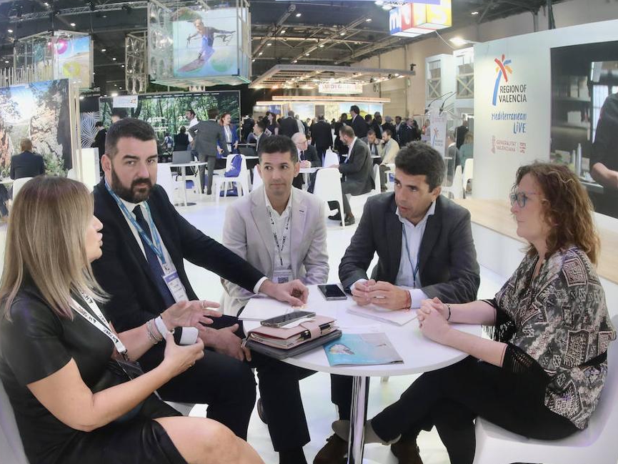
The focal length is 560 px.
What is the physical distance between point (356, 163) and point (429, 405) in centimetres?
563

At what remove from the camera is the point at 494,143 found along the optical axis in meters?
6.78

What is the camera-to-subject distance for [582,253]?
1695 millimetres

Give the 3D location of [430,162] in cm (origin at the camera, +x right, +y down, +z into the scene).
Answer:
(52, -29, 237)

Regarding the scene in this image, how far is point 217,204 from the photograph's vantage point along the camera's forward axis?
9675 millimetres

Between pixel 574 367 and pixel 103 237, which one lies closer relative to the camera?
pixel 574 367

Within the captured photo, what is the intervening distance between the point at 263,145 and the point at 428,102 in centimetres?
1426

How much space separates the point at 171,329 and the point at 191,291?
529mm

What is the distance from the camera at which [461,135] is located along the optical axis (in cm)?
987

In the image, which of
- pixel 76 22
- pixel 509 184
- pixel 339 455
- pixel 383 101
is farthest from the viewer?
pixel 383 101

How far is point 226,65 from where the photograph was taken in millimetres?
10390

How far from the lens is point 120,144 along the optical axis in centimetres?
228

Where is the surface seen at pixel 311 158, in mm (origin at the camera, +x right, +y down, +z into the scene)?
(40, -1320, 10018)

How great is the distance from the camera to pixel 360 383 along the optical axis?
1.96m

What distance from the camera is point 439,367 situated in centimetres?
160

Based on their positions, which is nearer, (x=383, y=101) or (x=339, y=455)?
(x=339, y=455)

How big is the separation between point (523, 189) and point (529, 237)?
16 cm

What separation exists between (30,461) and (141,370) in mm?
389

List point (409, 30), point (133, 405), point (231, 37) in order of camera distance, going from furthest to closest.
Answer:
point (409, 30), point (231, 37), point (133, 405)

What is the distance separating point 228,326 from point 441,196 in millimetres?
1124

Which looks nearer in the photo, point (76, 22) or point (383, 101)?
point (76, 22)

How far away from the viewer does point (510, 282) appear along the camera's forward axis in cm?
204

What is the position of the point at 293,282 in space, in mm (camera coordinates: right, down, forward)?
(-62, 201, 2220)
